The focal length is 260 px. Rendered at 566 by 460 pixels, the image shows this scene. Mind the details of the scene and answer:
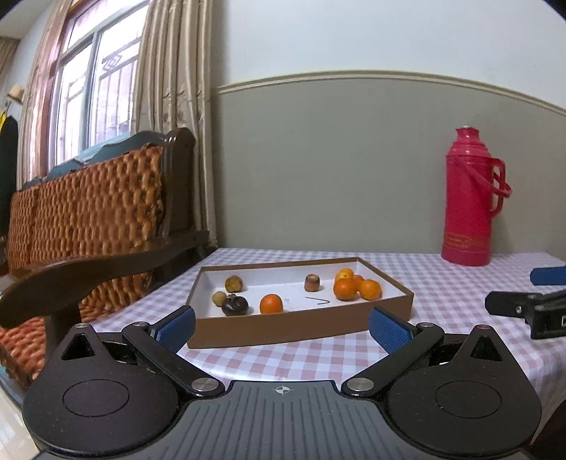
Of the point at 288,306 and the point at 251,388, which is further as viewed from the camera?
the point at 288,306

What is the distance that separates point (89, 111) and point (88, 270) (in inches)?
53.56

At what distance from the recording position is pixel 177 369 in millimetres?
65

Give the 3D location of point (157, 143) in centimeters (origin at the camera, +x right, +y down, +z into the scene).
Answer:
(-41.3, -32.9, 75.3)

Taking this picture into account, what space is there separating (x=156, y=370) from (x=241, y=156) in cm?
83.0

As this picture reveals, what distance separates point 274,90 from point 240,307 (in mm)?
691

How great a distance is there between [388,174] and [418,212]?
0.150m

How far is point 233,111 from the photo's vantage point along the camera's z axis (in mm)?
798

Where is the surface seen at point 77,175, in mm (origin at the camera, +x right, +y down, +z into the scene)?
(-857, -287, 829)

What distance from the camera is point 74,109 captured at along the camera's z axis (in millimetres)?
1255

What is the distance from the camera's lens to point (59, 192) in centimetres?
85.9

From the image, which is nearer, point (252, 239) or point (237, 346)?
point (237, 346)

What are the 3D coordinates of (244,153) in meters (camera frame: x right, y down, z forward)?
(-0.124, -0.294, 0.820)

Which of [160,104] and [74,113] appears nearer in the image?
[160,104]

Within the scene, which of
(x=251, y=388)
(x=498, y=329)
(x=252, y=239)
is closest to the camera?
(x=251, y=388)

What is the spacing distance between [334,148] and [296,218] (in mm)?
248

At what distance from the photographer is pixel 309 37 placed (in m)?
0.696

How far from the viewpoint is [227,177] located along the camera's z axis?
0.851 metres

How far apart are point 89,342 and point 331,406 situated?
0.079 meters

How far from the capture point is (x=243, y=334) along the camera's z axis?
1.059 ft

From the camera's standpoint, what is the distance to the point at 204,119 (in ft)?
2.515

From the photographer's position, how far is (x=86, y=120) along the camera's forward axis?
1097mm

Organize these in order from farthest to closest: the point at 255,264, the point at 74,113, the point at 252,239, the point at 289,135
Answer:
1. the point at 74,113
2. the point at 252,239
3. the point at 289,135
4. the point at 255,264
